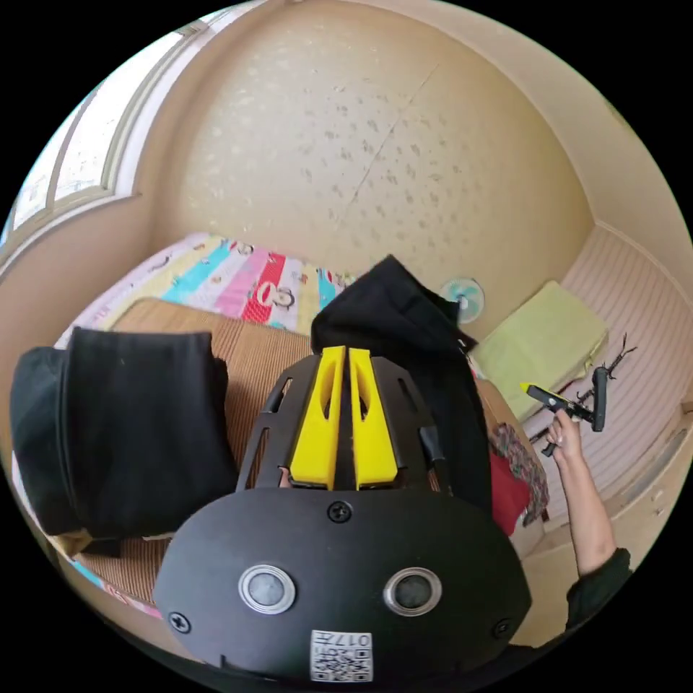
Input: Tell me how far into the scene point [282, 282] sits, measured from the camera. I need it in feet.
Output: 3.3 feet
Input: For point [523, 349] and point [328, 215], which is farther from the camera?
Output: point [523, 349]
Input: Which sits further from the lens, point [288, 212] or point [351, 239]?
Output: point [351, 239]
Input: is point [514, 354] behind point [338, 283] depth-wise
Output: yes
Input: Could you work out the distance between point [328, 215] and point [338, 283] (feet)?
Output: 1.5 feet
